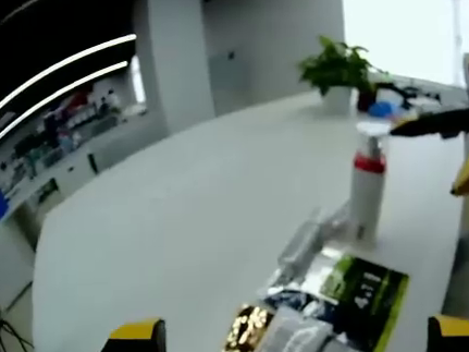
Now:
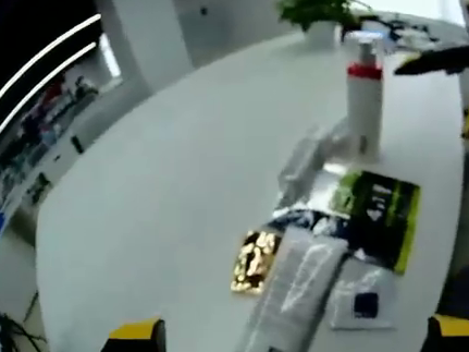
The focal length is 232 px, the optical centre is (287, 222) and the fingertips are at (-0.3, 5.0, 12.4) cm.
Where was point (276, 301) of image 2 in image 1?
out of view
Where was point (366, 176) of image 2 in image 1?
[359, 263]
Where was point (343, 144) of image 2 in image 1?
[341, 229]
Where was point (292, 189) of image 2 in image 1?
[289, 269]
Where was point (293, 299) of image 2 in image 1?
out of view
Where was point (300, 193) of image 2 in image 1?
[296, 274]
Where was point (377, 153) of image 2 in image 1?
[373, 237]
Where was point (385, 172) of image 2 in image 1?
[378, 260]
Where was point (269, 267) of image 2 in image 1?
[259, 340]
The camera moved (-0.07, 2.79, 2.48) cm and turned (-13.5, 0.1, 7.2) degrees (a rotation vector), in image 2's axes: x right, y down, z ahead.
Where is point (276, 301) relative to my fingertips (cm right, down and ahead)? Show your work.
Same point in image 1: out of view, so can't triangulate
Estimated depth ~ 17.4 cm
Right of the camera ~ -0.8 cm
Down from the camera ~ 6.2 cm
From the fingertips = (right, down, depth) - fingertips = (-0.8, 6.2, 17.4) - (-0.3, 5.0, 12.4) = (-0.5, 1.2, 5.0) cm
Between the fingers? no
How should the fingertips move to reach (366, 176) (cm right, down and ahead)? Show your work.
Same point in image 1: (359, 263)
Lens distortion: too large to triangulate
Estimated depth ~ 26.4 cm
Right of the camera ~ 9.5 cm
Down from the camera ~ -5.6 cm
From the fingertips = (right, down, depth) - fingertips = (9.5, -5.6, 26.4) - (-0.3, 5.0, 12.4) = (9.8, -10.6, 14.0) cm
Between the fingers? no
